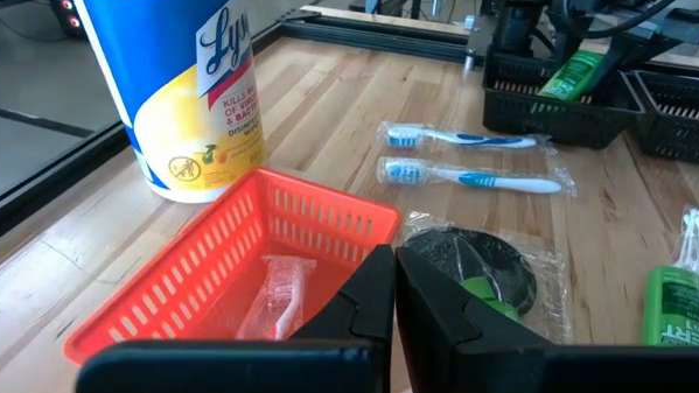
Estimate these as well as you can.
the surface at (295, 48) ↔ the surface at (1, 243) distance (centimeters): 44.6
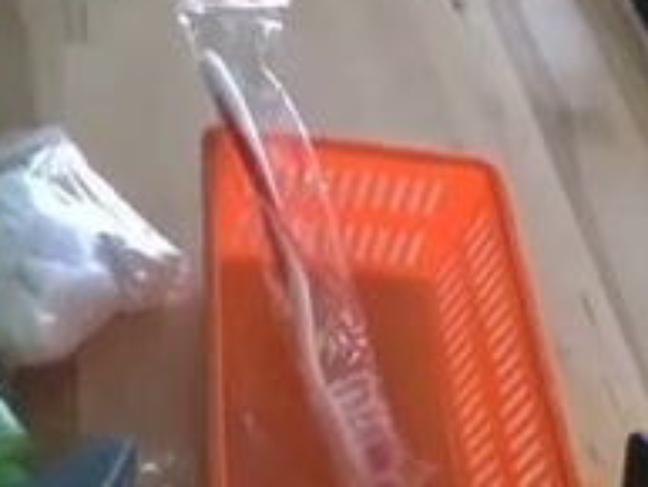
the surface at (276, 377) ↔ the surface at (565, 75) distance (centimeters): 25.9
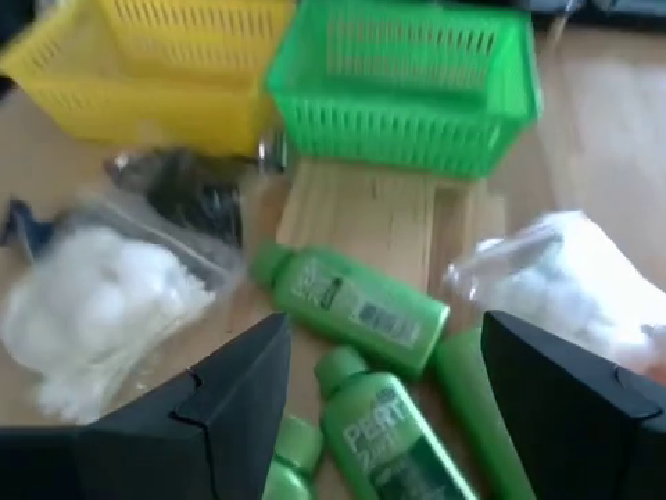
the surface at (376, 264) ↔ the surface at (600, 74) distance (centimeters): 26.5
